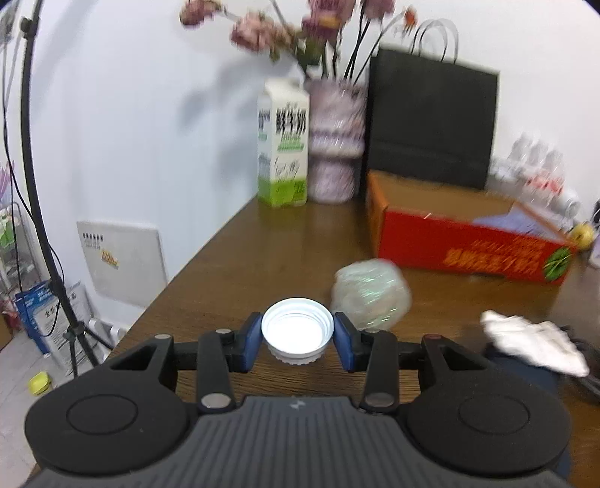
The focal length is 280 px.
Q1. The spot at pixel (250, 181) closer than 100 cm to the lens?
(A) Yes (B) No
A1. A

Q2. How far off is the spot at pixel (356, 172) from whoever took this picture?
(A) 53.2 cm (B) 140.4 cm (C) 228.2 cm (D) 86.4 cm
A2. A

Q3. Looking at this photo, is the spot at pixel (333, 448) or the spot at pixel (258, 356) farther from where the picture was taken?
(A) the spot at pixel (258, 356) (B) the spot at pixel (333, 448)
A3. A

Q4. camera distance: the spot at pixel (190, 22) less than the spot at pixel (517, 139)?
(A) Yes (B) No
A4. A

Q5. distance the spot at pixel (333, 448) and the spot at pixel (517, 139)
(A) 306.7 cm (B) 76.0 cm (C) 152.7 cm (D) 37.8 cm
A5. B

